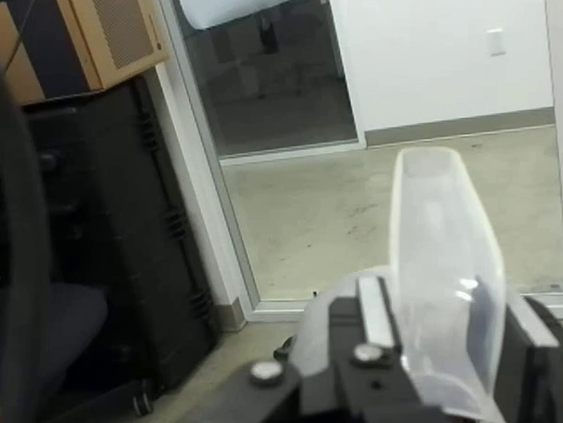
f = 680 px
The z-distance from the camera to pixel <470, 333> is 0.5 feet.
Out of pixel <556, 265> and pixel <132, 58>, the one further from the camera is pixel <556, 265>.
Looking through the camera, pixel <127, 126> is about 6.7 feet away.
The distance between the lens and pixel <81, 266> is 6.8 feet.
